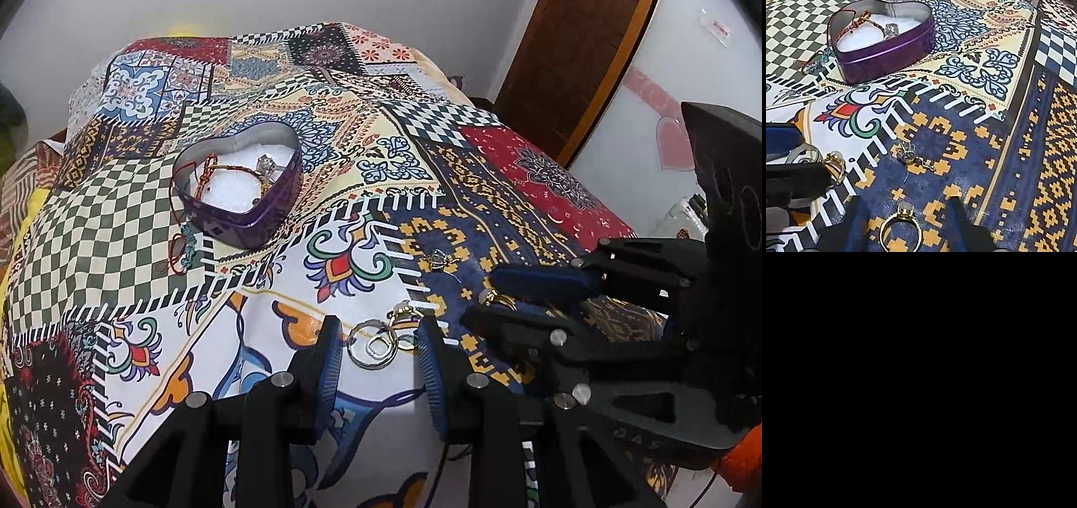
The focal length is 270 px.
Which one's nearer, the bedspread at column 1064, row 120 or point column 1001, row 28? the bedspread at column 1064, row 120
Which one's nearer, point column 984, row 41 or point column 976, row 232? point column 976, row 232
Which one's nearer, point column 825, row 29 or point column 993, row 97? point column 993, row 97
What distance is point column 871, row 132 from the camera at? 15.3 cm
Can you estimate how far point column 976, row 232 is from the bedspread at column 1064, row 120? 12.8 cm
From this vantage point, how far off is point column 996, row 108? 16.8 cm
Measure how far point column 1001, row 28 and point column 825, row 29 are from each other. 19.0 cm
